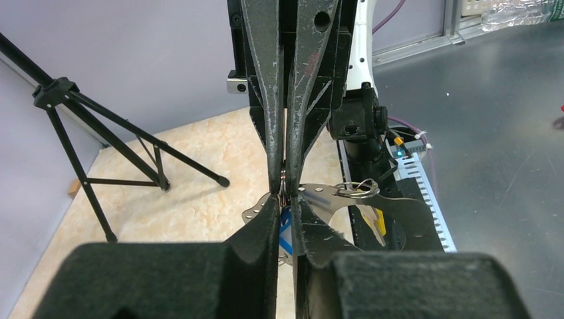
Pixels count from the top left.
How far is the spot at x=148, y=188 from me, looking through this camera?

67.8 cm

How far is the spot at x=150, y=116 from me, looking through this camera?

83.3 cm

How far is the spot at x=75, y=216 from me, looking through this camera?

70.7 cm

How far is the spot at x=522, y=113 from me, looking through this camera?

47.3 cm

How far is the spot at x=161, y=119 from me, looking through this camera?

83.8 cm

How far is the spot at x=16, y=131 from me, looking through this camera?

69.2 cm

